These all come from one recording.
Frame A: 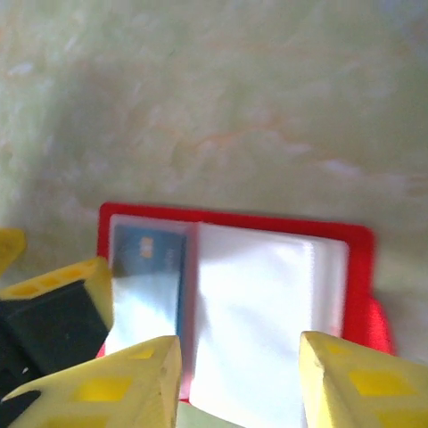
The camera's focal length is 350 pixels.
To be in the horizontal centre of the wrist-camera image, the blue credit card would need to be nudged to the right.
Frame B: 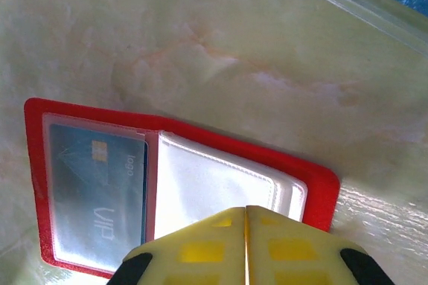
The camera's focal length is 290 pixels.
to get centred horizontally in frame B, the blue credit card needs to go right.
